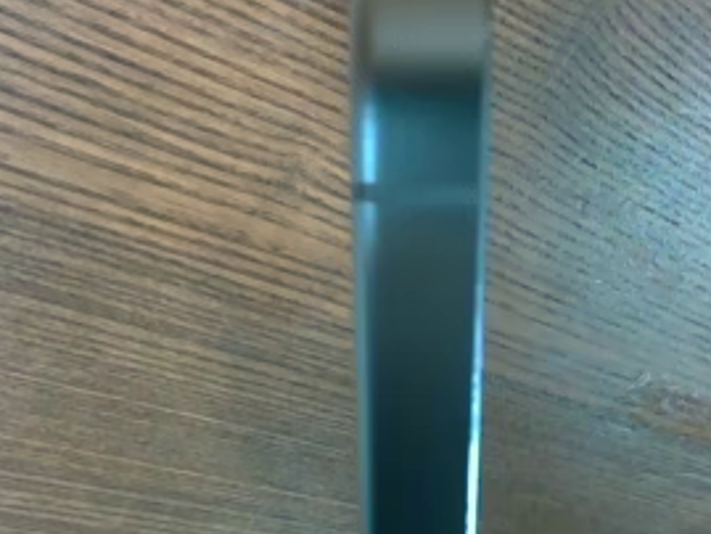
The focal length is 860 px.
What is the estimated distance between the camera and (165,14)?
143mm

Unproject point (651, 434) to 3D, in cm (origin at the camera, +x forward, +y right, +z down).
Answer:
(21.8, 7.8, 4.4)

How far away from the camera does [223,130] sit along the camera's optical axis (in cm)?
15.4

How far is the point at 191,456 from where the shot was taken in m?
0.185

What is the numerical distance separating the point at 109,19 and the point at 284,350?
0.071 metres

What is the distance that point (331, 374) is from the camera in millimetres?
184

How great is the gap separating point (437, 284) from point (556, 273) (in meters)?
0.135

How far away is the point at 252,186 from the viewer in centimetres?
16.0

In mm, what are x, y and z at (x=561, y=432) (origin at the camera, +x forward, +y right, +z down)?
(209, 52, 41)

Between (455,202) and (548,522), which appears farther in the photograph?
(548,522)

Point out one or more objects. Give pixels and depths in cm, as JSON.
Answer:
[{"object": "phone", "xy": [421, 318], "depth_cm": 5.7}]

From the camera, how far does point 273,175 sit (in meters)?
0.160

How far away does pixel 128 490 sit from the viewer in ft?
0.610

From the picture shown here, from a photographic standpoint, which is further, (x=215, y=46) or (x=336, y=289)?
(x=336, y=289)

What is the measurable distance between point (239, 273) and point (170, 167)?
0.025 m

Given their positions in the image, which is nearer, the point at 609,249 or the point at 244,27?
the point at 244,27

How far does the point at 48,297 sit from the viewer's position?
161mm

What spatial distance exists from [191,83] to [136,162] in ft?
0.056
